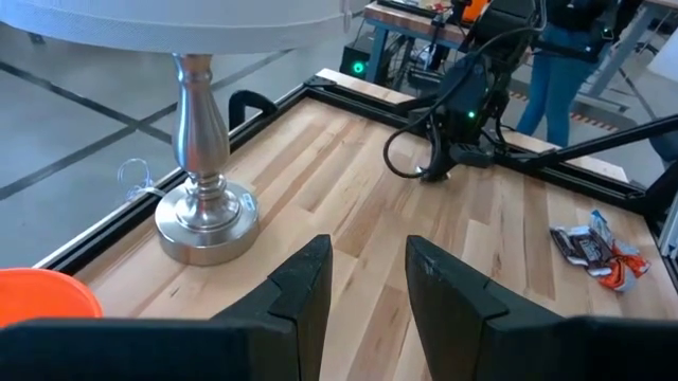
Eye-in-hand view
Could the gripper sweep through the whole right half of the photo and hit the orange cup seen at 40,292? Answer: no
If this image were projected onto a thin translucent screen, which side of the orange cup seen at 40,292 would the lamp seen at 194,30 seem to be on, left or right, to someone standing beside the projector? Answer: right
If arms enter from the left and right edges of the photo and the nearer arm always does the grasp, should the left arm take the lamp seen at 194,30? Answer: yes
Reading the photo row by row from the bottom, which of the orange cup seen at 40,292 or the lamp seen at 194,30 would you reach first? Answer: the orange cup
